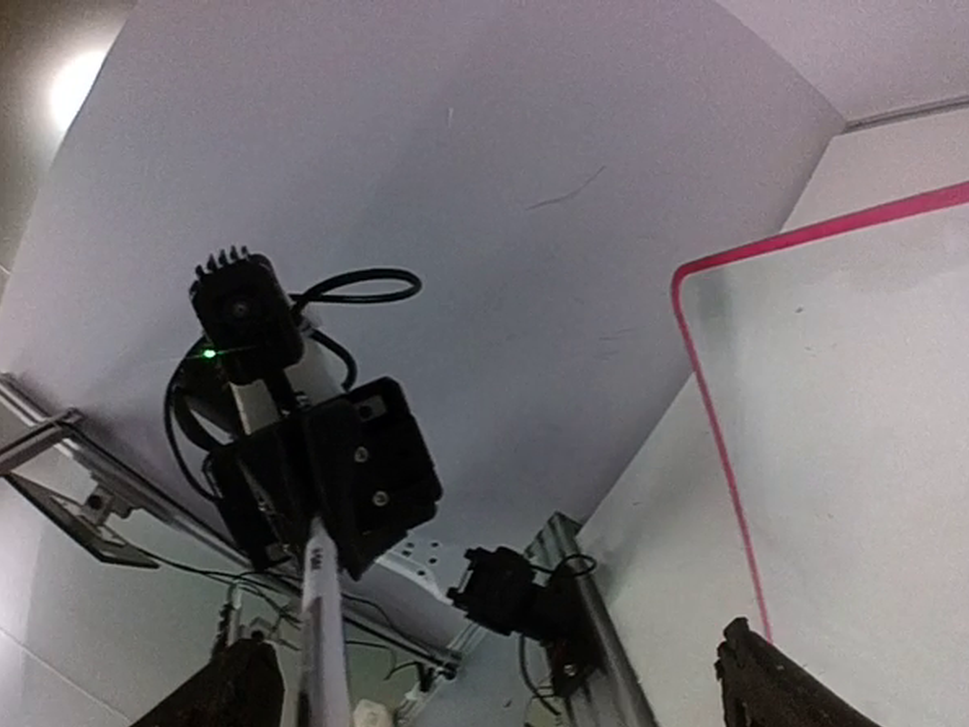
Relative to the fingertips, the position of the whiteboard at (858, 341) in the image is higher.
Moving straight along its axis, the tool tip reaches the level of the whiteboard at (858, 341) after 10.9 cm.
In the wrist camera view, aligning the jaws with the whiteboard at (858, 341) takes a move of 13.6 cm right and 2.3 cm up.
